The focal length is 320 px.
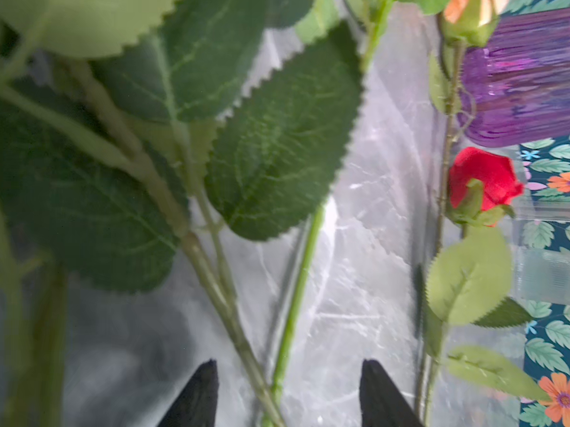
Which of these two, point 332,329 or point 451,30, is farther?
point 451,30

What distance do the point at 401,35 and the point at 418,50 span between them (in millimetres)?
30

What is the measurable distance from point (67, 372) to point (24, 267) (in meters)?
0.027

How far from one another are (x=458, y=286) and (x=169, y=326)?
0.594 ft

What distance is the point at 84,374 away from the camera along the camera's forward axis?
0.084m

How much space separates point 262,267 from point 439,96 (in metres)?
0.209

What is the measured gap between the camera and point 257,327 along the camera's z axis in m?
0.125

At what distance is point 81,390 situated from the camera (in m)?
0.084

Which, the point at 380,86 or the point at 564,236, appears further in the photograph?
the point at 564,236

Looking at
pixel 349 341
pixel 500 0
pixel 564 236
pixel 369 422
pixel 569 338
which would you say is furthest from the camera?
pixel 564 236

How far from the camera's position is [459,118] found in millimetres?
288

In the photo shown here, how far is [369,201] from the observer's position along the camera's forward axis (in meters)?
0.183

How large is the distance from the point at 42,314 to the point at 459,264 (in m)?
0.208

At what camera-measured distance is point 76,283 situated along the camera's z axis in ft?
0.266

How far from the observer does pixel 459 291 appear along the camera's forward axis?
206 mm

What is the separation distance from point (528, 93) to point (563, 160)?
48.7cm

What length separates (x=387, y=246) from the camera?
0.660 feet

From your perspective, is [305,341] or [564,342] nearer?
[305,341]

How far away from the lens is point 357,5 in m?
0.159

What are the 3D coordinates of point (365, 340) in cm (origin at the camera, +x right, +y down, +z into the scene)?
(4.6, 6.7, 18.6)

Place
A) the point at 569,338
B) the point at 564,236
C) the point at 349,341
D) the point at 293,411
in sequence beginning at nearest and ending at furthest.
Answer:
the point at 293,411
the point at 349,341
the point at 569,338
the point at 564,236

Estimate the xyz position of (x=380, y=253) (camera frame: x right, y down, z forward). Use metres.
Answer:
(0.057, 0.022, 0.194)

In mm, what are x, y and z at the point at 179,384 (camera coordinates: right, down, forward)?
(-32, 49, 103)
